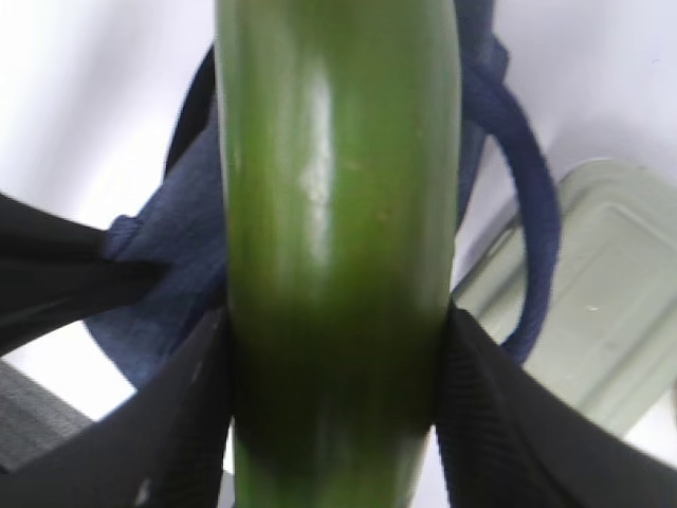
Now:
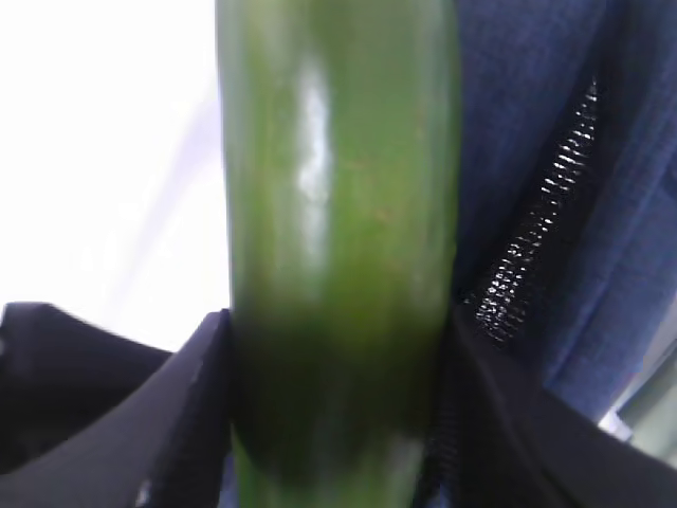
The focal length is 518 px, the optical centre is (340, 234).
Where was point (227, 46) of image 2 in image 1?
moved
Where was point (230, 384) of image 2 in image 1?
on the gripper
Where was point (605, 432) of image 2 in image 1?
on the gripper
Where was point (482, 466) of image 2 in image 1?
on the gripper
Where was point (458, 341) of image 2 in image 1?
on the gripper
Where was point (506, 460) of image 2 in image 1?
on the gripper
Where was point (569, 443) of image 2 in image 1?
on the gripper
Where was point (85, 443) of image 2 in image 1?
on the gripper
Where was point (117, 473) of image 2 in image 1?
on the gripper
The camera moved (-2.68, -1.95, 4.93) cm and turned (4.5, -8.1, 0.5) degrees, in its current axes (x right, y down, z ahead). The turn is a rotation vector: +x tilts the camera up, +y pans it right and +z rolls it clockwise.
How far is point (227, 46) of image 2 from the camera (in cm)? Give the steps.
Match in image 1: it moved, so can't triangulate
Depth ≈ 8.9 cm
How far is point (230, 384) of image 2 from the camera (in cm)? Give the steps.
Match in image 1: it moves with the camera, so can't triangulate
Depth ≈ 10.5 cm
